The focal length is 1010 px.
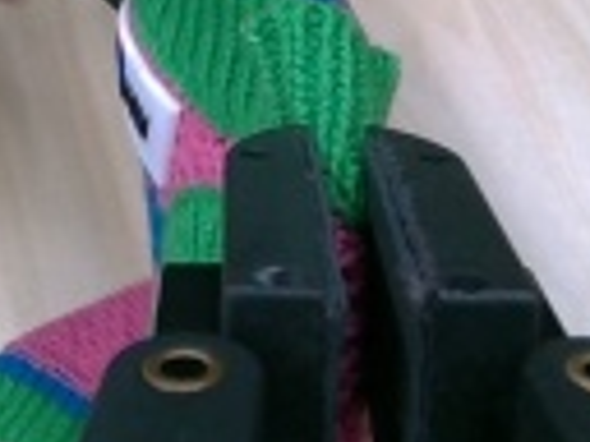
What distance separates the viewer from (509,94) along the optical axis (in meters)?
0.311

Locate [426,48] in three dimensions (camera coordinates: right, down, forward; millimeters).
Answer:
(42, -56, 324)

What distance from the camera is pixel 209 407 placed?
0.211 feet

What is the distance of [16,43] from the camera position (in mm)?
342

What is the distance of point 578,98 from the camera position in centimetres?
30.8

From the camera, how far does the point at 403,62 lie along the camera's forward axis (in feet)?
1.057

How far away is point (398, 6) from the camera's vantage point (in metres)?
0.332

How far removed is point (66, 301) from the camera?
29.1 cm

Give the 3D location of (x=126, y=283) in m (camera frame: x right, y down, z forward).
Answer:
(-0.049, 0.018, 0.292)

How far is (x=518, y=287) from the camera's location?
7.3 cm

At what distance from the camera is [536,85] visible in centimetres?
31.2
